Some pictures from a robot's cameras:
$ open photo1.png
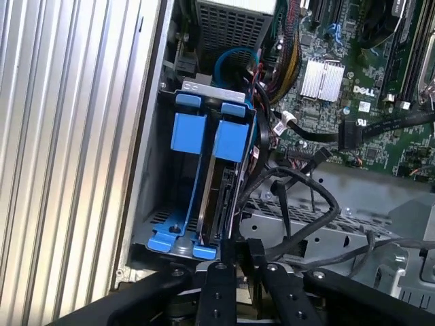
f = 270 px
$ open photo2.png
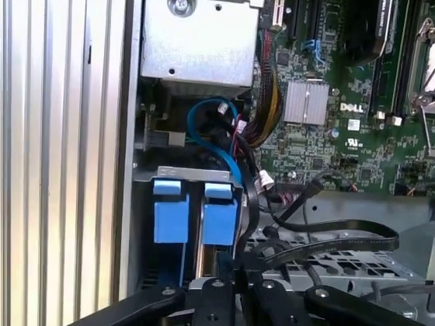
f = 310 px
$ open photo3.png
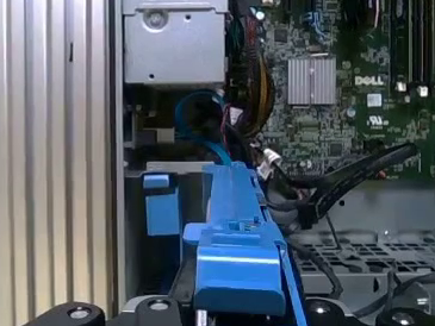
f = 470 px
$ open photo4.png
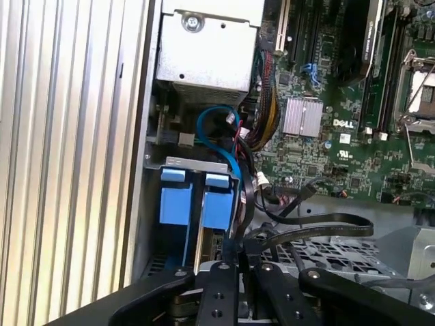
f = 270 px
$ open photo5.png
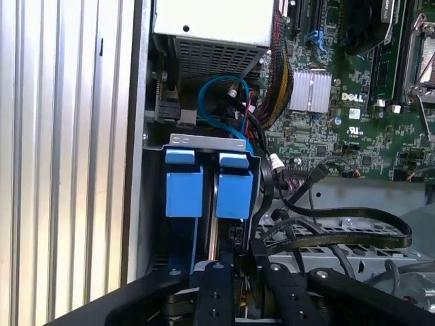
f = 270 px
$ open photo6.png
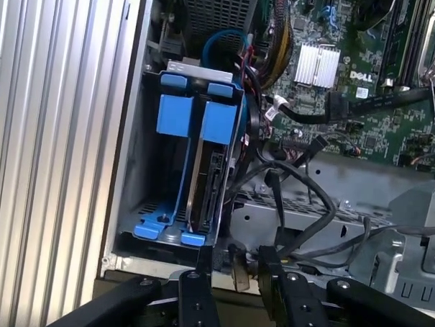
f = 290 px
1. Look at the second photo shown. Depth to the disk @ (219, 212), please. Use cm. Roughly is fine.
Roughly 19 centimeters from the viewpoint.
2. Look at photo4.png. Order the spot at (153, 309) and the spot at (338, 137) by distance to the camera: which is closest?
The spot at (153, 309) is in front.
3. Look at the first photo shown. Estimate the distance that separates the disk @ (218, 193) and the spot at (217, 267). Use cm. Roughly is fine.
~8 centimeters
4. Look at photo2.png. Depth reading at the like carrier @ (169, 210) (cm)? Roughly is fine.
I'd estimate 19 centimeters.
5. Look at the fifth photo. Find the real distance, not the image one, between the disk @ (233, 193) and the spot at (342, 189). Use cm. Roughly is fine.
Somewhere around 22 centimeters.
